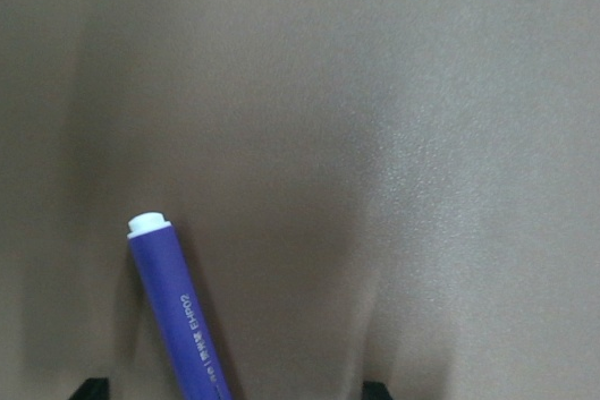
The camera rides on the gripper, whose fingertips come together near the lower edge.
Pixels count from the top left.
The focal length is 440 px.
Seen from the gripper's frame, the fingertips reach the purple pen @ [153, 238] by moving 3 centimetres to the left, 6 centimetres up and 2 centimetres back.
